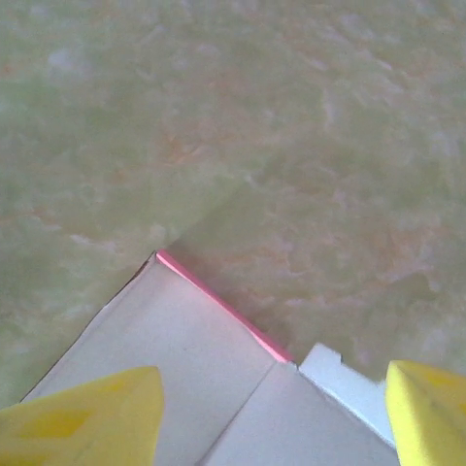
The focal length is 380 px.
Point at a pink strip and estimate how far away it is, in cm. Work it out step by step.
Position in the image: (164, 257)
Endpoints: (157, 252), (288, 361)
Size in the image = √((288 − 157)² + (361 − 252)²) = 170 px
True size ≈ 13.8 cm
Depth = focal length × true size / size in the image = 380 × 13.8 / 170 = 30.8 cm
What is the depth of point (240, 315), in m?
0.306
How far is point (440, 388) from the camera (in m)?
0.075
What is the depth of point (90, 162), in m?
0.302
